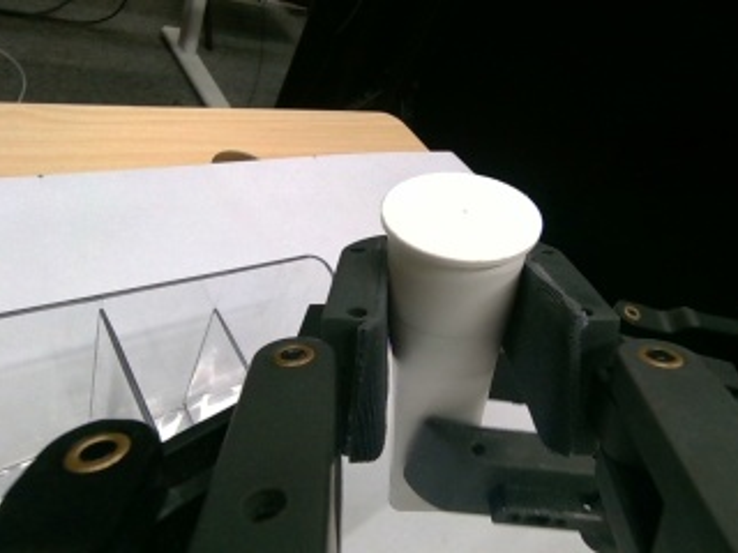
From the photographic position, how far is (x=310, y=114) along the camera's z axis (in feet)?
1.76

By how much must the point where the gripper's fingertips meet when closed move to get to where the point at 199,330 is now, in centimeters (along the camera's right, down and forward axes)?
(-8.7, 2.0, 9.6)

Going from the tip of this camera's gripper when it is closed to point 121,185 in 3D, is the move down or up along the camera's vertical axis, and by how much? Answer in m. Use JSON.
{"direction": "up", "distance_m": 0.061}

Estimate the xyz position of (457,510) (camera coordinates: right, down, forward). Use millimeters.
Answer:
(20, 52, 110)

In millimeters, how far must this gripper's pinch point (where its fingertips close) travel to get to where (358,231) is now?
298

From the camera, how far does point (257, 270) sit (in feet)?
0.66

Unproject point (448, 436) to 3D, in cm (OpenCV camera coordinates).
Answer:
(1.6, 3.3, 10.1)

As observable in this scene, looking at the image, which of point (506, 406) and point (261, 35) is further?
point (261, 35)

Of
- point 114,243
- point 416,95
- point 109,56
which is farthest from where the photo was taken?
point 109,56

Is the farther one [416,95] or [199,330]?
[416,95]

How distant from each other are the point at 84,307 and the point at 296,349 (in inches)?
4.84

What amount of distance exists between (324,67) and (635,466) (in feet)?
4.56

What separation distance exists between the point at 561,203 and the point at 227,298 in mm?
856

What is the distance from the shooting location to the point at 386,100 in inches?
49.91

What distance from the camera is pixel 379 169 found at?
0.48 metres

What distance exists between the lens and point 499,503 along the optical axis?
105mm

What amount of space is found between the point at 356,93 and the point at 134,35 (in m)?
0.83

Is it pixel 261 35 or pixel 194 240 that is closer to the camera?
pixel 194 240

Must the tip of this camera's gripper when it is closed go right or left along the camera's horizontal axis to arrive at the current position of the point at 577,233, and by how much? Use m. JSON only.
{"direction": "right", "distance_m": 0.374}

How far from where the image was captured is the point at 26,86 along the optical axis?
1.31 m

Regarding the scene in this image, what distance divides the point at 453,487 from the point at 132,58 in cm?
179.0

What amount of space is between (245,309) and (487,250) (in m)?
0.15

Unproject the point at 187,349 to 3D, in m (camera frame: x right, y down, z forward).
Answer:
(-0.073, 0.030, 0.210)

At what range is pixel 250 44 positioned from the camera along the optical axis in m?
1.93

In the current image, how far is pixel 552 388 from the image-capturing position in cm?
7.4

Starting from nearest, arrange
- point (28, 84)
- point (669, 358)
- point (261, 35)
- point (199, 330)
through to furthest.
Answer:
point (669, 358) < point (199, 330) < point (28, 84) < point (261, 35)

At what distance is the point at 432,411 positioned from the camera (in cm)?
10.9
